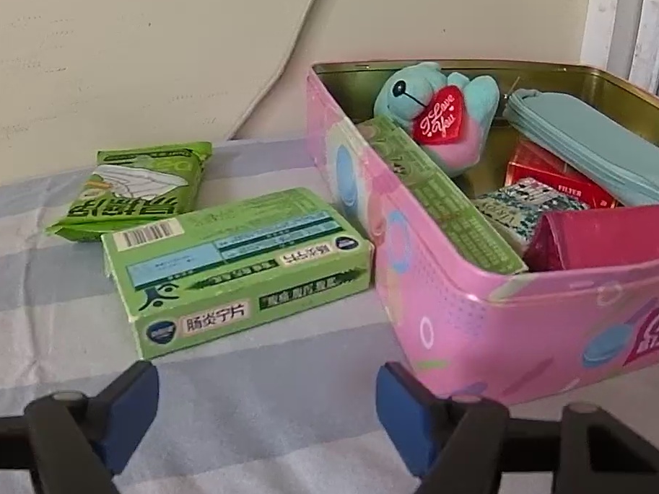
From the lens, the green medicine box is about 25.2 centimeters away.
The overall length of the green medicine box works out to 12.4 centimeters.
The z-distance from the camera to the pink tin is 18.7 centimeters.
